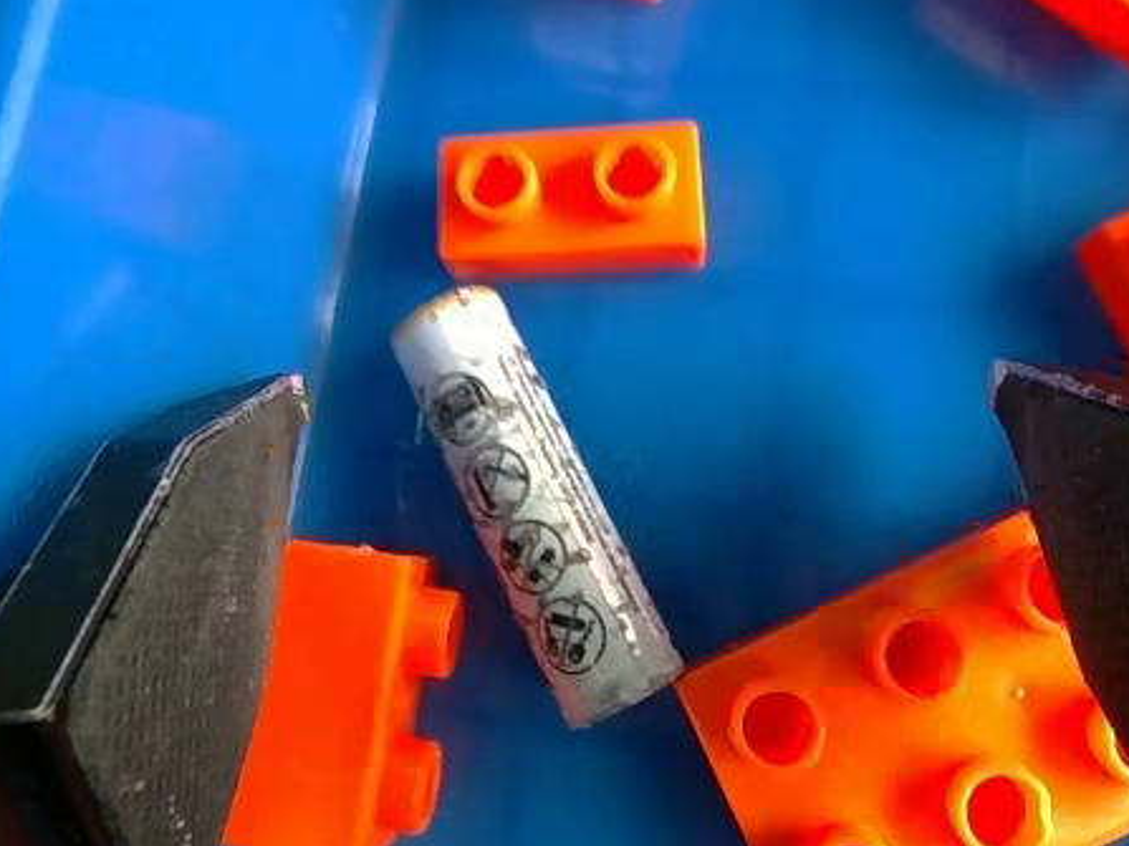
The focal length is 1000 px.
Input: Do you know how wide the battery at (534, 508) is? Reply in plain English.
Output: I'd put it at 1.4 centimeters.
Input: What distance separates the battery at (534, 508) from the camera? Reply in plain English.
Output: 11.0 centimeters or so.
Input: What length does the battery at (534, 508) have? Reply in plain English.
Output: 5.0 centimeters.
